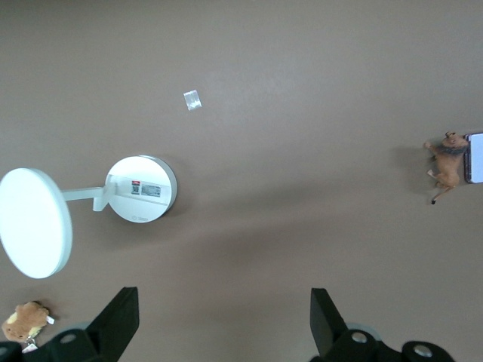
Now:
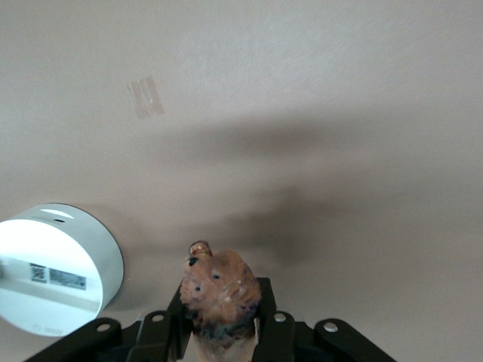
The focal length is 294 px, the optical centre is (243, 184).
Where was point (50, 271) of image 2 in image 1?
[142, 187]
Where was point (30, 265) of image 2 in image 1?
[132, 184]
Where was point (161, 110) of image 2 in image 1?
[200, 105]
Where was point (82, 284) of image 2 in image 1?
[158, 193]
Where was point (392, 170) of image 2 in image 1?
[306, 128]
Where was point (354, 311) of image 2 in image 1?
[297, 203]
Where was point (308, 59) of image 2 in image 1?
[264, 81]
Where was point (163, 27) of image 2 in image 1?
[202, 69]
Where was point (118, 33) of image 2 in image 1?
[181, 72]
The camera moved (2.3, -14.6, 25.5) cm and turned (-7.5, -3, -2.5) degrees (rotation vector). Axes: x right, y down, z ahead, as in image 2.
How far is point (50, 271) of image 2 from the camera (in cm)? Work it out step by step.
In image 1: (142, 187)
Lens distortion: small
Corrected for the turn = (142, 187) rotated by (7.5, 3, 2.5) degrees = (159, 145)
Disparity in y = 145 - 271 = -126 px
Pixels from centre = 145 - 184 = -39 px
Depth = (focal length × move down - pixels from centre × move ahead) / disparity = (294 × (-14.6) - (-39) × 25.5) / (-126) = (-4292.4 - (-994.5)) / (-126) = -3297.9 / (-126) = 26.2 cm
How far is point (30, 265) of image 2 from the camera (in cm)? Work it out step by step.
In image 1: (132, 184)
Lens distortion: small
Corrected for the turn = (132, 184) rotated by (7.5, 3, 2.5) degrees = (149, 141)
Disparity in y = 141 - 265 = -124 px
Pixels from centre = 141 - 184 = -43 px
Depth = (focal length × move down - pixels from centre × move ahead) / disparity = (294 × (-14.6) - (-43) × 25.5) / (-124) = (-4292.4 - (-1096.5)) / (-124) = -3195.9 / (-124) = 25.8 cm
